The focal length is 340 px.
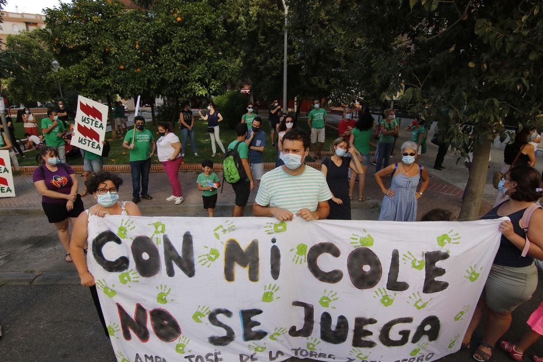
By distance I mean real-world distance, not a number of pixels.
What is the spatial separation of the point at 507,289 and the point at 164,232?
2.91 metres

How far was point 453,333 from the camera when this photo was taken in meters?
2.99

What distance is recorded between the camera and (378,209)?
719cm

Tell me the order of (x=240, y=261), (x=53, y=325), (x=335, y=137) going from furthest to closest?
1. (x=335, y=137)
2. (x=53, y=325)
3. (x=240, y=261)

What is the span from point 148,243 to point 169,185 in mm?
6102

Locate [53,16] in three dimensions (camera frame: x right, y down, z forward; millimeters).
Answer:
(-7458, -5636, 11609)

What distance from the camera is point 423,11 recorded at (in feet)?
15.7

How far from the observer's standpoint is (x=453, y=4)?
4.11 metres

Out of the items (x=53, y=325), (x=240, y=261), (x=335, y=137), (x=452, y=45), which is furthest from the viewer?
(x=335, y=137)

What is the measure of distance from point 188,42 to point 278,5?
717 cm

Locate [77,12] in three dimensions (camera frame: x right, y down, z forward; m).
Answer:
(-6.74, -5.85, 11.79)

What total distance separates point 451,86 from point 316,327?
3520mm

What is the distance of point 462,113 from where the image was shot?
3.94 m

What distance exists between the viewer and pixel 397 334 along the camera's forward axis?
2.86 meters

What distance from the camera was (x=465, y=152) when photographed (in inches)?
154

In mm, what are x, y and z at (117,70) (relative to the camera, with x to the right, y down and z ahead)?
(-5133, -3668, 11274)

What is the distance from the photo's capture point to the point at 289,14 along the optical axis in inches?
233

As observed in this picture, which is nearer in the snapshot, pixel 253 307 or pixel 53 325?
pixel 253 307

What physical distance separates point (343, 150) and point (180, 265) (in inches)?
110

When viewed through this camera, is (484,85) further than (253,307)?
Yes

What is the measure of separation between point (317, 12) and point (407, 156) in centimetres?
253

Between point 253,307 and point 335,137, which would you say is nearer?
point 253,307

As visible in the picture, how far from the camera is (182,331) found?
2837mm
